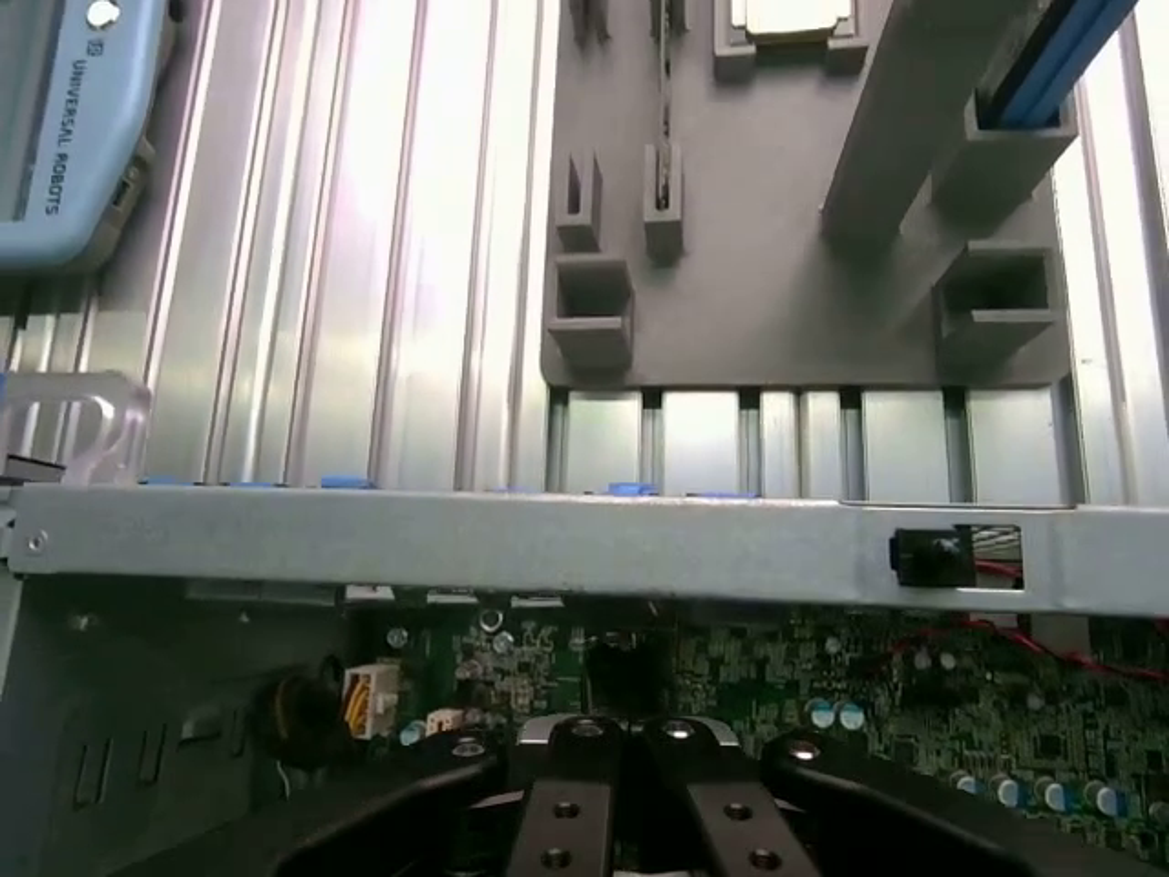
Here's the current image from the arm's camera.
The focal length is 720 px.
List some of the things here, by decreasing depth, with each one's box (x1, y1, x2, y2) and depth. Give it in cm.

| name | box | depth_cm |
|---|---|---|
| gray plastic tool holder | [0, 0, 177, 272] | 33.2 |
| gray plastic tool holder | [712, 0, 869, 84] | 31.2 |
| gray plastic tool holder | [932, 99, 1078, 228] | 27.8 |
| gray plastic tool holder | [933, 241, 1063, 384] | 27.4 |
| cylindrical capacitor | [398, 720, 426, 745] | 26.2 |
| white connector | [426, 709, 464, 736] | 25.6 |
| white connector | [343, 661, 400, 740] | 25.1 |
| cylindrical capacitor | [806, 698, 837, 729] | 24.2 |
| cylindrical capacitor | [837, 702, 866, 731] | 23.9 |
| green circuit board | [398, 608, 1169, 866] | 23.3 |
| cylindrical capacitor | [950, 771, 981, 795] | 23.2 |
| cylindrical capacitor | [990, 775, 1021, 809] | 22.8 |
| cylindrical capacitor | [1036, 777, 1069, 813] | 22.6 |
| cylindrical capacitor | [1083, 780, 1123, 819] | 22.5 |

